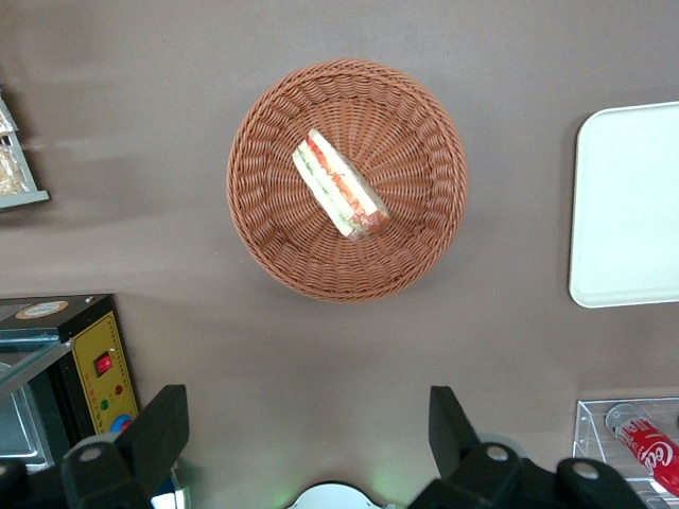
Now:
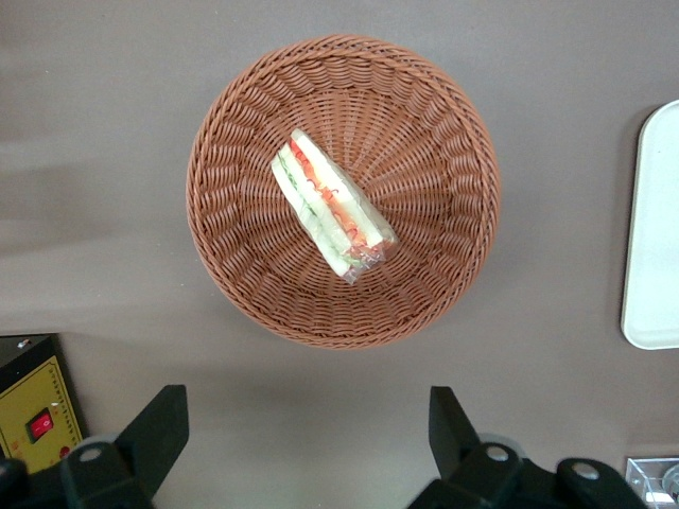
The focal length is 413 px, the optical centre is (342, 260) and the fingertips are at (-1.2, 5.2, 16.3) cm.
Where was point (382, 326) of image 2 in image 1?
[377, 284]
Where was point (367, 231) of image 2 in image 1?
[366, 203]
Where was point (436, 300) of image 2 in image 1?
[419, 263]
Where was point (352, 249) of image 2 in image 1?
[354, 216]
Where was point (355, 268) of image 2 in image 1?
[357, 231]
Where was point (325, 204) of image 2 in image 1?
[334, 184]
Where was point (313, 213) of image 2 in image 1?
[325, 191]
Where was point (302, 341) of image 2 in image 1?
[314, 296]
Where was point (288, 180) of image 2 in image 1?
[305, 167]
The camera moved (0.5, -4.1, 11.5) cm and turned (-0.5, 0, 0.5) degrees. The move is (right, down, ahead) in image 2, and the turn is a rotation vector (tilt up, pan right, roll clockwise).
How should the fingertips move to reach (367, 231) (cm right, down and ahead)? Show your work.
In image 1: (366, 203)
Lens distortion: small
With the camera's turn undone = (366, 203) rotated by (0.5, 0, -0.5) degrees = (366, 199)
Parallax in y = 199 - 231 = -32 px
Pixels from centre = 199 - 260 = -61 px
Depth = (focal length * move down - pixels from centre * move ahead) / parallax = (413 * (-4.1) - (-61) * 11.5) / (-32) = (-1693.3 - (-701.5)) / (-32) = -991.8 / (-32) = 31.0 cm
Right of the camera = (x - centre x) * depth / focal length = (367 - 342) * 31.0 / 413 = 1.9 cm
Down from the camera = (y - centre y) * depth / focal length = (231 - 260) * 31.0 / 413 = -2.2 cm
From the fingertips = (right, down, depth) - fingertips = (1.9, -2.2, 31.0) - (-1.2, 5.2, 16.3) = (3.1, -7.4, 14.7) cm
Is that point where the fingertips would close? no
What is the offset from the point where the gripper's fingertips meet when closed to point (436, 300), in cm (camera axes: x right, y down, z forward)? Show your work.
In image 1: (419, 263)
Lens distortion: small
With the camera's turn undone = (419, 263) rotated by (0.5, 0, -0.5) degrees = (419, 259)
Parallax in y = 259 - 300 = -41 px
Pixels from centre = 259 - 260 = -1 px
Depth = (focal length * move down - pixels from centre * move ahead) / parallax = (413 * (-4.1) - (-1) * 11.5) / (-41) = (-1693.3 - (-11.5)) / (-41) = -1681.8 / (-41) = 41.0 cm
Right of the camera = (x - centre x) * depth / focal length = (436 - 342) * 41.0 / 413 = 9.3 cm
Down from the camera = (y - centre y) * depth / focal length = (300 - 260) * 41.0 / 413 = 4.0 cm
From the fingertips = (right, down, depth) - fingertips = (9.3, 4.0, 41.0) - (-1.2, 5.2, 16.3) = (10.5, -1.2, 24.7) cm
Is that point where the fingertips would close? no
